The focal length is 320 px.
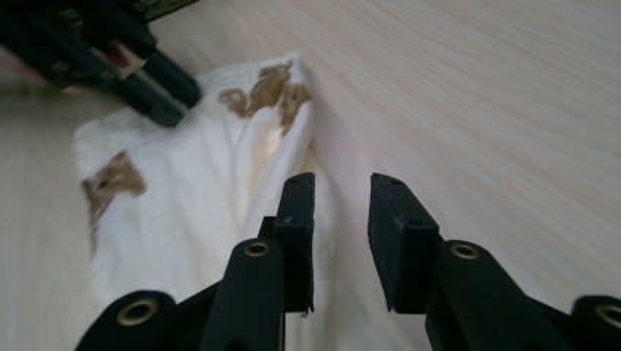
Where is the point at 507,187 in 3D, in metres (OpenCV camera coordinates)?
(0.106, 0.007, 0.171)

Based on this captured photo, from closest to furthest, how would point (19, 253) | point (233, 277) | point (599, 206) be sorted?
1. point (233, 277)
2. point (599, 206)
3. point (19, 253)

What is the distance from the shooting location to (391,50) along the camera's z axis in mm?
242

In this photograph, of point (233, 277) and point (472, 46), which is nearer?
point (233, 277)

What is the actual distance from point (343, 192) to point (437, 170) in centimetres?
5.5

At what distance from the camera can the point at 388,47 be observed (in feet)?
0.80

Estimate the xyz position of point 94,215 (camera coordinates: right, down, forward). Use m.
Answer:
(-0.130, 0.025, 0.191)

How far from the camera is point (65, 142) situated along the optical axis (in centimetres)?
23.0

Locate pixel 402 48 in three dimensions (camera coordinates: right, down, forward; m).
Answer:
(0.070, -0.096, 0.241)

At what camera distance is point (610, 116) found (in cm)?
18.8

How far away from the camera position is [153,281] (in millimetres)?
165

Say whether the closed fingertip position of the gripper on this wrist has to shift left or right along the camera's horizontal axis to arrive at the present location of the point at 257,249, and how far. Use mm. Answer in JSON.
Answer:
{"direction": "left", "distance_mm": 21}

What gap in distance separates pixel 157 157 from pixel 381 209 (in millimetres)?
174

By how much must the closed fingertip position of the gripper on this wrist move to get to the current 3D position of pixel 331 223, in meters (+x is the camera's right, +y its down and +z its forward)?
(0.003, 0.019, 0.058)

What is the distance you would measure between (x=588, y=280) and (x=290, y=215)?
0.15 m

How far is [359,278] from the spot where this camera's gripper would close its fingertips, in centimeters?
6.2

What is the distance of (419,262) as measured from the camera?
0.07 meters

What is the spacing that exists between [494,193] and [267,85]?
156 mm

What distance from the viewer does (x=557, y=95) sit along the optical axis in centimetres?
20.1

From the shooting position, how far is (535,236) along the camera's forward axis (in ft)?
0.51

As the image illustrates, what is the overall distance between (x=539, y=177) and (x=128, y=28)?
0.861ft

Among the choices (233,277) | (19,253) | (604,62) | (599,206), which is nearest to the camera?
(233,277)

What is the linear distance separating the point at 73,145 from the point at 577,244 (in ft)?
1.02

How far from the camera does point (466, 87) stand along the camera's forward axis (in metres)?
0.21

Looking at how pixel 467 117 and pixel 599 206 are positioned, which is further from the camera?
pixel 467 117

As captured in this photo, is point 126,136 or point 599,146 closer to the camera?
point 599,146

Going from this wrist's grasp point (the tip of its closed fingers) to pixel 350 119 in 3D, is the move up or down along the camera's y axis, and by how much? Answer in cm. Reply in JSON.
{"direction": "up", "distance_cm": 4.3}
